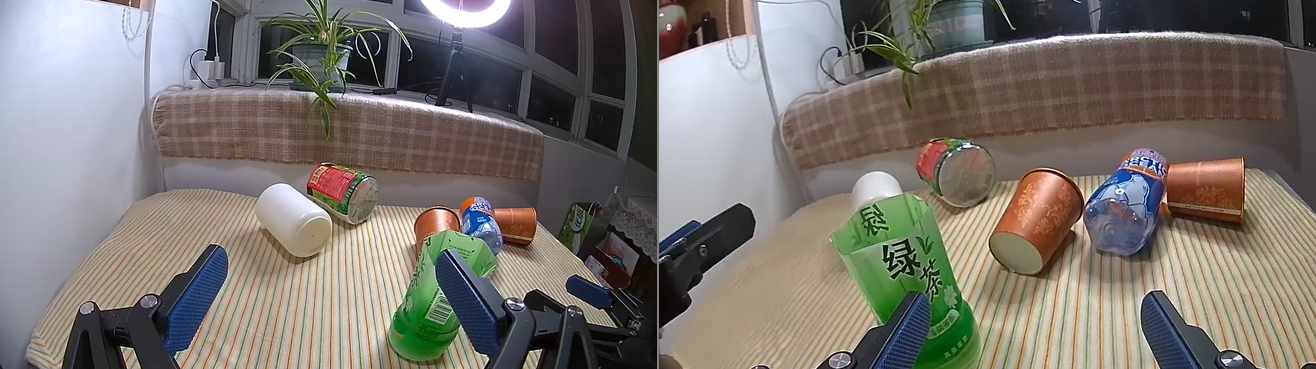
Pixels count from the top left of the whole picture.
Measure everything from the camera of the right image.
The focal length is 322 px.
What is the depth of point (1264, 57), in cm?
35.3
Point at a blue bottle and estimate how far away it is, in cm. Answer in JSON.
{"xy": [1126, 207], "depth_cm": 26.0}
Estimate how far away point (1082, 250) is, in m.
0.305
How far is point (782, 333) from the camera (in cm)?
23.1
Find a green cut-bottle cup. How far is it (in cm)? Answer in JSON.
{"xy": [907, 274], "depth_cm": 14.8}
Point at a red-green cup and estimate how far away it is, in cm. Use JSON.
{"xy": [959, 173], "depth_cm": 38.5}
